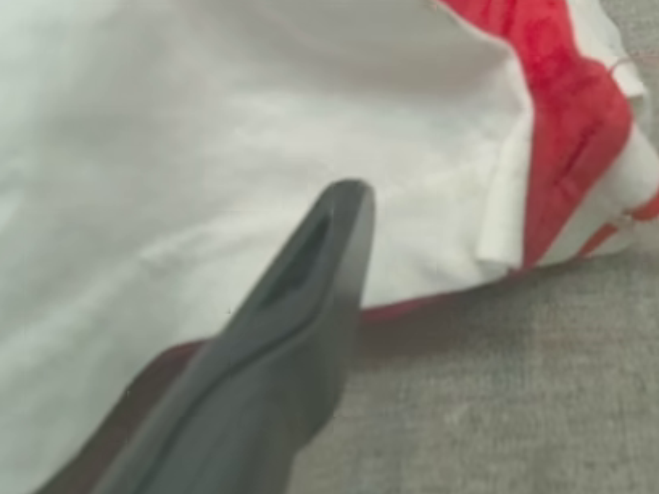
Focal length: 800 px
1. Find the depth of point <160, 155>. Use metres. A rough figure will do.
0.12 metres.
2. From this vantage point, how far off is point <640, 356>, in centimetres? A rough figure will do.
13 centimetres.
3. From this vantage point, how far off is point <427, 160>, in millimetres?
116 millimetres.
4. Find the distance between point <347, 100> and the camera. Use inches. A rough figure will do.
5 inches.
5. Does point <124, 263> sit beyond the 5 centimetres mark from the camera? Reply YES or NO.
YES.
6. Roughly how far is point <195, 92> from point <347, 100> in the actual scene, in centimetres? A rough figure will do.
2 centimetres.
